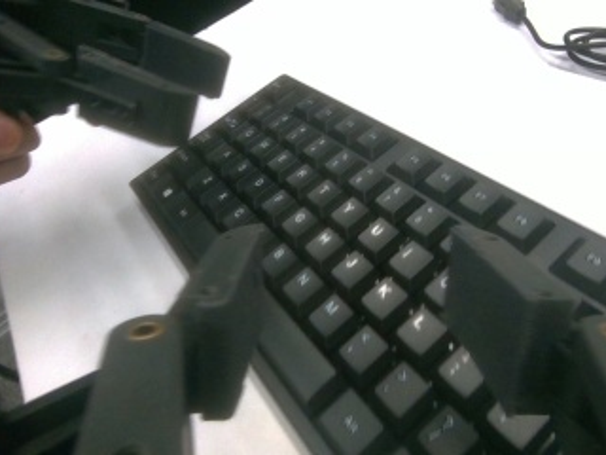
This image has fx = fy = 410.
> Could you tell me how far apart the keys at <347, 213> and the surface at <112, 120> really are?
about 10.2 centimeters
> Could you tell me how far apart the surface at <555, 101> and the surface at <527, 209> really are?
about 10.5 centimeters
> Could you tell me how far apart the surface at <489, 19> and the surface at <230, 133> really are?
about 20.8 centimeters
